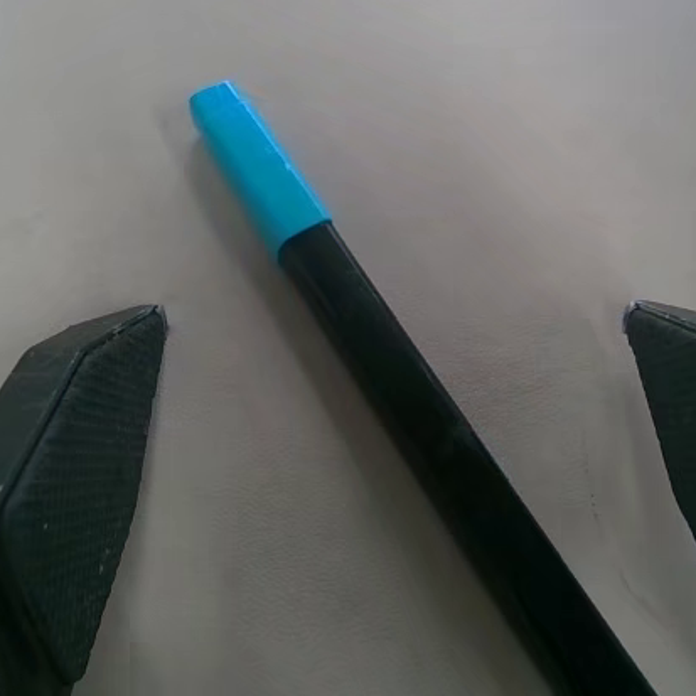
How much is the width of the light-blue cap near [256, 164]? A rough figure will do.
10 millimetres
